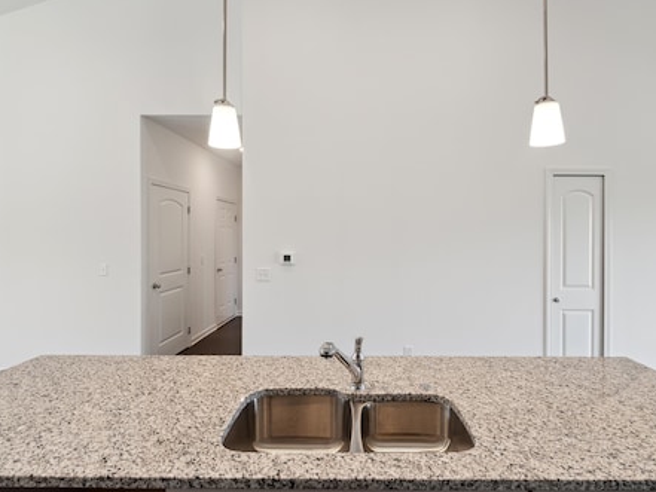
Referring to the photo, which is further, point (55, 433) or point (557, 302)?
point (557, 302)

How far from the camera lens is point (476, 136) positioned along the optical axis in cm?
345

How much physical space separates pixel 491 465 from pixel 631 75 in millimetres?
3806

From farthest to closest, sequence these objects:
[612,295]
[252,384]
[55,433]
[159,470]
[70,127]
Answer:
[70,127] → [612,295] → [252,384] → [55,433] → [159,470]

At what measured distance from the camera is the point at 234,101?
3905 millimetres

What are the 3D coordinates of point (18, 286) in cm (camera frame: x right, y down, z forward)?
(-289, 38, 404)

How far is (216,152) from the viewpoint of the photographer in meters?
5.87

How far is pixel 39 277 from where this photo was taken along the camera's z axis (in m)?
4.02

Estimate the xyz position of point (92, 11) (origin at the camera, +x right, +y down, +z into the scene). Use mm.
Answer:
(-2151, -2158, 3966)

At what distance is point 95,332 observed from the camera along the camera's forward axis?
3.96 metres

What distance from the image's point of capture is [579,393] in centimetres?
129

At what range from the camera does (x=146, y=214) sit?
4055 millimetres

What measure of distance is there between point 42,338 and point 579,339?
4.81 m

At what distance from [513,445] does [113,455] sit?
0.90 meters

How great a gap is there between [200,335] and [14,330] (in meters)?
1.92

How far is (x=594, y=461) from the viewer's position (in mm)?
868

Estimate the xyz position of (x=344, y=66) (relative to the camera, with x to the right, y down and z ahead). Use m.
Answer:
(0.14, -1.50, 3.51)

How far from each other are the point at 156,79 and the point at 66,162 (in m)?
1.14

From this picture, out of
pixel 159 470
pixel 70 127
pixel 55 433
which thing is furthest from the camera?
pixel 70 127

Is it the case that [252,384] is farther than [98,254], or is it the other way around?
[98,254]

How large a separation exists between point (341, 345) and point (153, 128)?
278 cm

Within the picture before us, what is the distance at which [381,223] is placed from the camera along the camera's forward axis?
3500mm
